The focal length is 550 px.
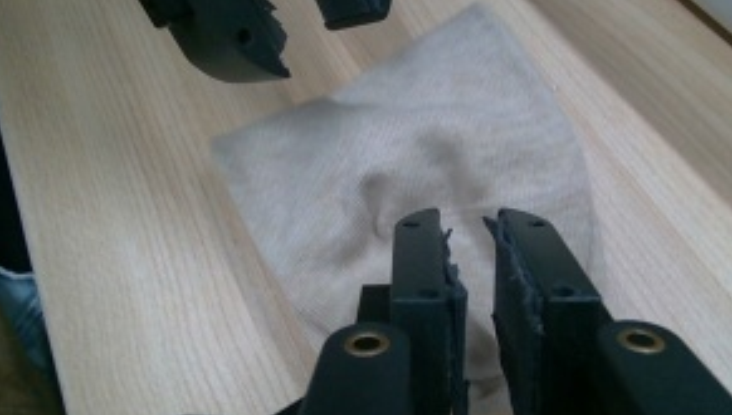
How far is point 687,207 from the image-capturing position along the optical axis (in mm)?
144

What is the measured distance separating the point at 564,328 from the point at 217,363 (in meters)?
0.100

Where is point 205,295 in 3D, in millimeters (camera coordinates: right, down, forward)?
(-42, 23, 149)

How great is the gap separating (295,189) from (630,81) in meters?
0.111

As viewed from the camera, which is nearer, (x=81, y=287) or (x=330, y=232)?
(x=330, y=232)

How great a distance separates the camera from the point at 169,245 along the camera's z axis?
0.518 feet

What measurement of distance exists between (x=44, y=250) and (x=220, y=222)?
1.95 inches

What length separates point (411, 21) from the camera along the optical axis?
190mm

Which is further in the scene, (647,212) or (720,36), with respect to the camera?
(720,36)

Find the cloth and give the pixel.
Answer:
(393,152)

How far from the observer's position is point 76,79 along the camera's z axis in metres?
0.194

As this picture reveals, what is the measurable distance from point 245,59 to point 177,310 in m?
0.073

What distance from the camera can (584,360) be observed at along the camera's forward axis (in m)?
0.064

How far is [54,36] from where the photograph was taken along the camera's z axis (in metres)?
0.206

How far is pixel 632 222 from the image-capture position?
0.144 metres

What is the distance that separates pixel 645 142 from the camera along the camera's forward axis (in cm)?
15.6

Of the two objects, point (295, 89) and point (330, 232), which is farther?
point (295, 89)

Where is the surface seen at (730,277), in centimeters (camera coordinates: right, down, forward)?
(9.5, 1.8, 13.3)
